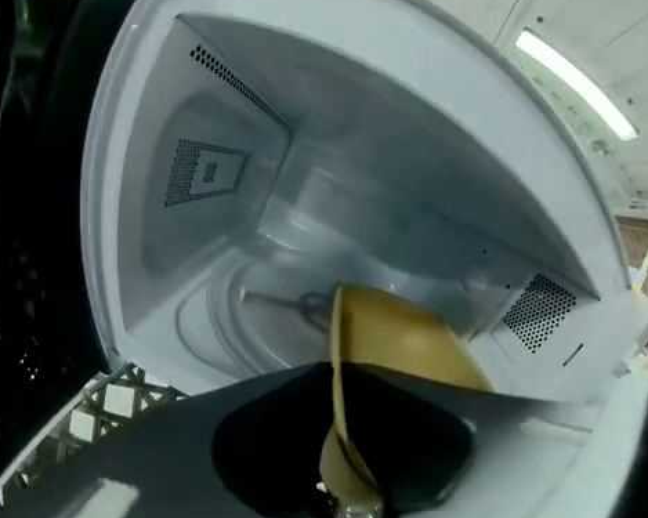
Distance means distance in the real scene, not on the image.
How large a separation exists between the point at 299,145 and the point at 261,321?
24.7 centimetres

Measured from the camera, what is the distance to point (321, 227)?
13.06 inches

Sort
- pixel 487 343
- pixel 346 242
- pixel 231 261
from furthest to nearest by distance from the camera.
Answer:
pixel 346 242 → pixel 231 261 → pixel 487 343

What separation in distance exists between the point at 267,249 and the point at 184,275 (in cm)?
13.6

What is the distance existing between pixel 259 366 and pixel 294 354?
1.37 inches

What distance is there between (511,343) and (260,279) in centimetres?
26.1

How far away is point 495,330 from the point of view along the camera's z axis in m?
0.15

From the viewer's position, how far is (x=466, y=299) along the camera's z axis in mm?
201

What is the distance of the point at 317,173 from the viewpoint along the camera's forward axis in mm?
305

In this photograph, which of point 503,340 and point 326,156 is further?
point 326,156

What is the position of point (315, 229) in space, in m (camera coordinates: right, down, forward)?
(-0.014, -0.047, 0.333)

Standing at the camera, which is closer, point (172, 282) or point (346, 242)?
point (172, 282)

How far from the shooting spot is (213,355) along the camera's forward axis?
0.14 m

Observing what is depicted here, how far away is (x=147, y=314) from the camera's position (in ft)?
0.41

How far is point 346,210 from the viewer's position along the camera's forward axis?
31.7cm

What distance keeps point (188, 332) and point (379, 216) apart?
28.0cm

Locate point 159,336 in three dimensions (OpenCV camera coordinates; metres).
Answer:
(-0.119, 0.054, 0.124)

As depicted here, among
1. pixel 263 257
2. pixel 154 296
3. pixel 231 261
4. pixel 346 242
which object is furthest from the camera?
pixel 346 242

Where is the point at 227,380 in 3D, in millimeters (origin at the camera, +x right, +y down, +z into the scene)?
(-69, 84, 127)

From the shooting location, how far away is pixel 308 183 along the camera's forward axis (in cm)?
31.3

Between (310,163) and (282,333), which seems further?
(310,163)

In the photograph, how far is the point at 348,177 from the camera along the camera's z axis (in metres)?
0.30

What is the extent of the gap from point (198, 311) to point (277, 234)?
19.5 cm
